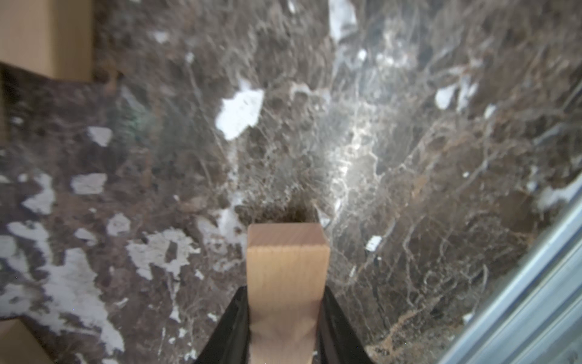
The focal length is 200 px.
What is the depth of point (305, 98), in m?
0.076
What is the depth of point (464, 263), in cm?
10.5
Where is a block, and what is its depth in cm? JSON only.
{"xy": [288, 249], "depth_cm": 7.0}
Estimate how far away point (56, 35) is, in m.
0.056
